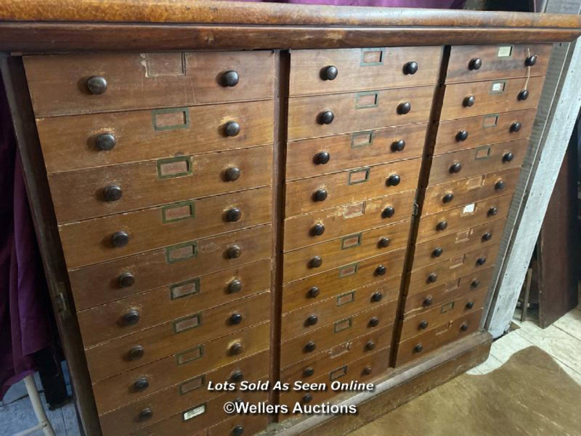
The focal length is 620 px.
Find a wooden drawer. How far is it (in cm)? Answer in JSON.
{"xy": [146, 80], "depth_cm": 92.7}
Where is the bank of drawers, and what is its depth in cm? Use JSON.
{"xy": [470, 191], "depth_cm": 141.1}
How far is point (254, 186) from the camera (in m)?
1.085
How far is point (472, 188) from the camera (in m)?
1.409
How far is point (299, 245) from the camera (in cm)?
119.7
